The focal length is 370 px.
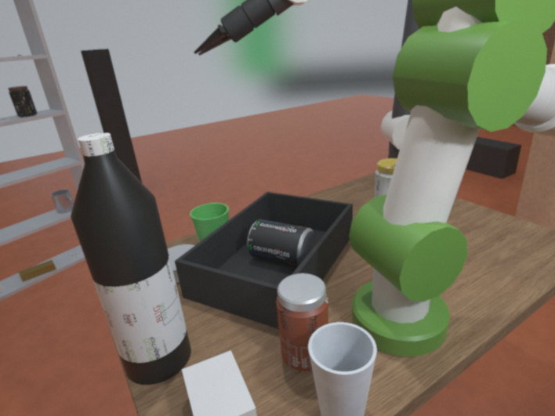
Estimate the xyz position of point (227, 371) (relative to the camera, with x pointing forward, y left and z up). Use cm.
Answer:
(42.6, 5.7, -18.9)

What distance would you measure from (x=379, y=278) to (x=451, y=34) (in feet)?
0.968

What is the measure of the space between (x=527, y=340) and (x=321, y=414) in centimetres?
126.7

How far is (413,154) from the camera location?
16.47 inches

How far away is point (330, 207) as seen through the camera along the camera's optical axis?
0.760m

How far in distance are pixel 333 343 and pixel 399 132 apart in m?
0.591

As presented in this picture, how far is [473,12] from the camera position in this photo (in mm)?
350

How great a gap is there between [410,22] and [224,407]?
797 mm

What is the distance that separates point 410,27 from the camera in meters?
0.782

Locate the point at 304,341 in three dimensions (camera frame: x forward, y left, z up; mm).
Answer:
(443, -33, -161)

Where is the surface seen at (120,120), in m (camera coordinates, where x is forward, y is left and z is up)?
(2.659, 1.116, 0.624)

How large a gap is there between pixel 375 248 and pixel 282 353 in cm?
18.1

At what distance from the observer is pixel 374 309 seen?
1.695 ft

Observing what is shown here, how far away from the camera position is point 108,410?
1197 millimetres

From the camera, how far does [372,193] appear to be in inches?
37.77

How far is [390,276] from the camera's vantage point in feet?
1.438

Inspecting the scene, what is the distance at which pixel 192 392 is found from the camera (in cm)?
40.5

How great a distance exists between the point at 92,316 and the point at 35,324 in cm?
23.2
